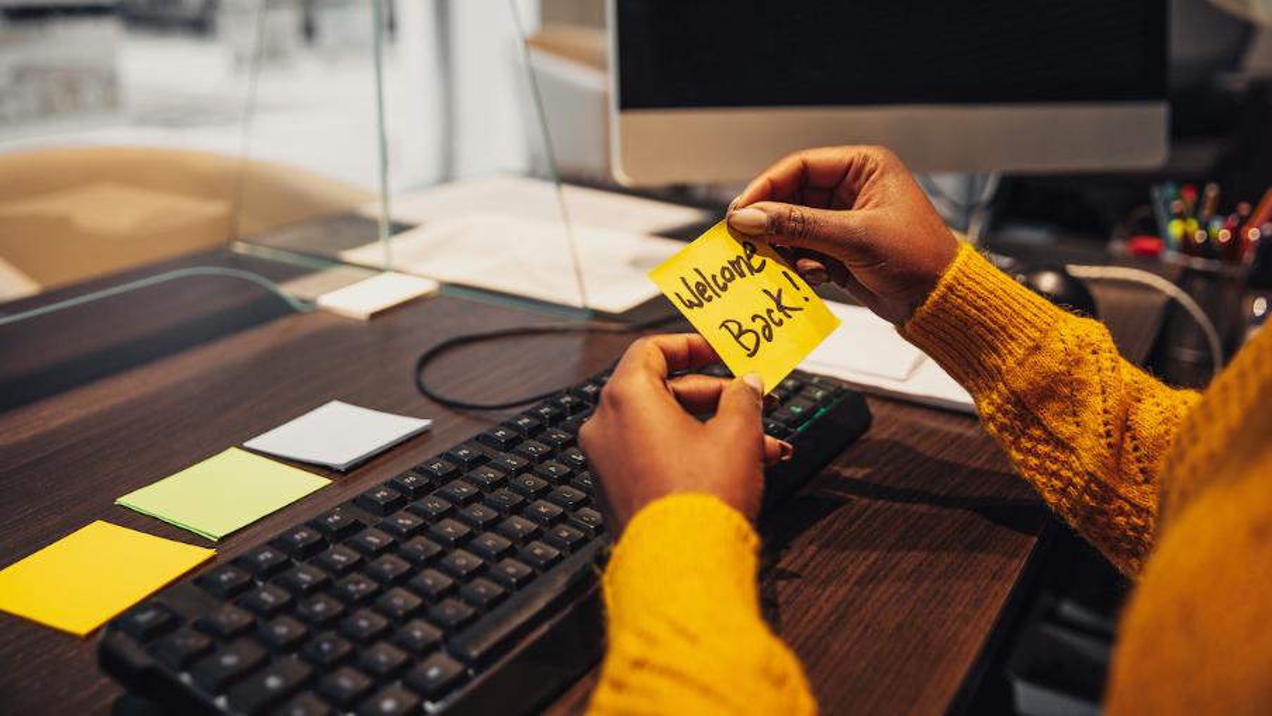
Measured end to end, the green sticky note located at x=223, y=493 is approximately 10 cm.
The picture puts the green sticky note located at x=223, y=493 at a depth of 75 cm.
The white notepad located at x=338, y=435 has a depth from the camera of 81 cm.
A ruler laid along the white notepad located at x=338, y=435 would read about 10 cm.
